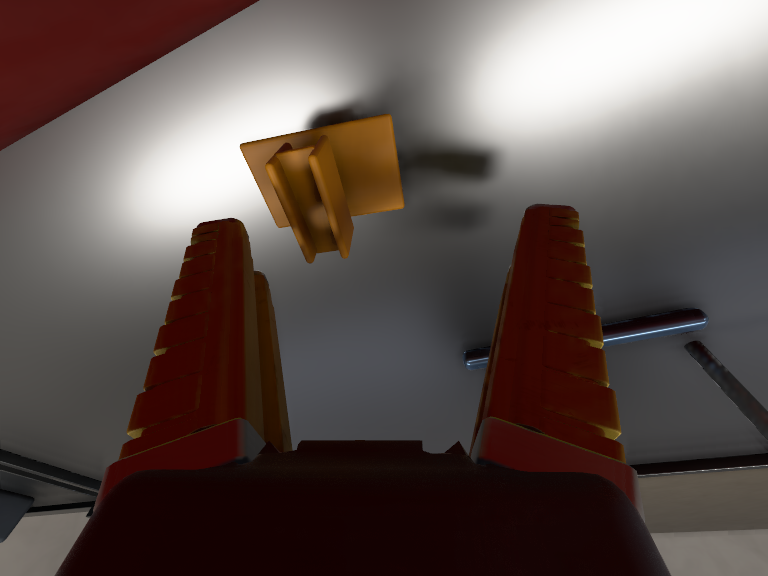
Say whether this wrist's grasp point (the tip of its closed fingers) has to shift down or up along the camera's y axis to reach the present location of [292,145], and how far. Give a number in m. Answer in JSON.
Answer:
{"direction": "up", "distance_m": 0.054}

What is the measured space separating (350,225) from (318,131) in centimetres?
4.8

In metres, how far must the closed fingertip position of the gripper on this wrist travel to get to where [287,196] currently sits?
0.049

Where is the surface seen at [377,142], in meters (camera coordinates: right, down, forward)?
(-0.003, -0.073, 0.149)

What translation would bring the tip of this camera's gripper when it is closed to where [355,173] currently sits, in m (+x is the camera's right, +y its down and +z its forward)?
(-0.015, -0.043, 0.014)

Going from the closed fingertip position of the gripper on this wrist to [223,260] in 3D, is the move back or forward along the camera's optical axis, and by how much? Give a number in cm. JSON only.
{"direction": "back", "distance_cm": 3.8}

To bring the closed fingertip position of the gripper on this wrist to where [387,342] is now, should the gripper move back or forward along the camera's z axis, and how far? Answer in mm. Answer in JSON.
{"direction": "forward", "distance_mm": 118}

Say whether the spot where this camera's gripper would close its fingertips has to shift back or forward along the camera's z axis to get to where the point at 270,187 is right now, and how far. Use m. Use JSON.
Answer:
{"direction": "forward", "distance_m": 0.021}

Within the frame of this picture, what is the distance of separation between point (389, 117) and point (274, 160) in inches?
2.37

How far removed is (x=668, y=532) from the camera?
454.0 centimetres

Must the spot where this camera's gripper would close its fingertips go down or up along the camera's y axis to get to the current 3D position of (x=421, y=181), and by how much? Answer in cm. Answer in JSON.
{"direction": "up", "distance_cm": 4.1}

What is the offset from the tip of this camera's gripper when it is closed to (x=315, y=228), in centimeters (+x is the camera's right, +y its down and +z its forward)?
(-3.3, -1.1, 0.0)

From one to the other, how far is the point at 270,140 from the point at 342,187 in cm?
4.4

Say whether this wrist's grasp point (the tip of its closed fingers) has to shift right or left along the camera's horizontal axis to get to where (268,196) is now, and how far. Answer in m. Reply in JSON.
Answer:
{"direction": "left", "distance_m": 0.065}

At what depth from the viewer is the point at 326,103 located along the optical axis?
142 mm

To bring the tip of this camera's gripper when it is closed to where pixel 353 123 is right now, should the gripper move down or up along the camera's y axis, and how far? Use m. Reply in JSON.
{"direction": "up", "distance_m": 0.062}

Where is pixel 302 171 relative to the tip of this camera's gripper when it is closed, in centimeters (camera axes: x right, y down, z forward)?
(-3.4, -3.1, -2.0)

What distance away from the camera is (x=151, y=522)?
4.6 centimetres

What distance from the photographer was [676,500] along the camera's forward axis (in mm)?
3403

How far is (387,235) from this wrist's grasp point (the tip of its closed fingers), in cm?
4.7
